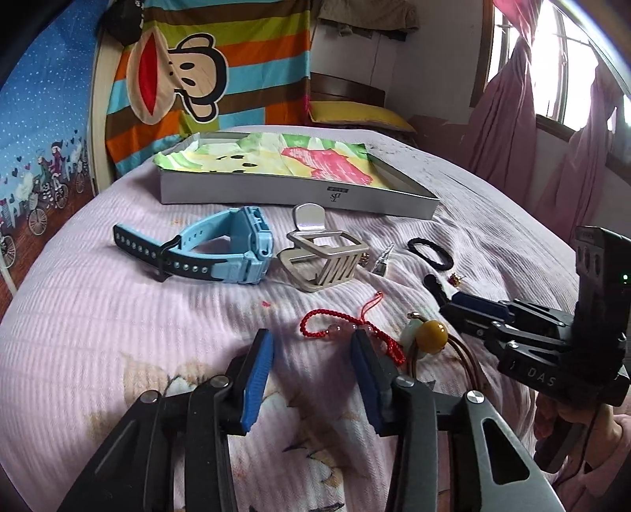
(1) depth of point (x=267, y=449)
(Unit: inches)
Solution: ~3.2 in.
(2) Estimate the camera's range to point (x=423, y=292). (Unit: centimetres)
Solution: ~17.5 cm.
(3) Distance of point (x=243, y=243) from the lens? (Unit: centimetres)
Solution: ~15.1 cm.
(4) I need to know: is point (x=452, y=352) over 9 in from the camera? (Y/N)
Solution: N.
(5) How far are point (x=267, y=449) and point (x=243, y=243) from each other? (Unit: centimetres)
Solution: ~11.9 cm.
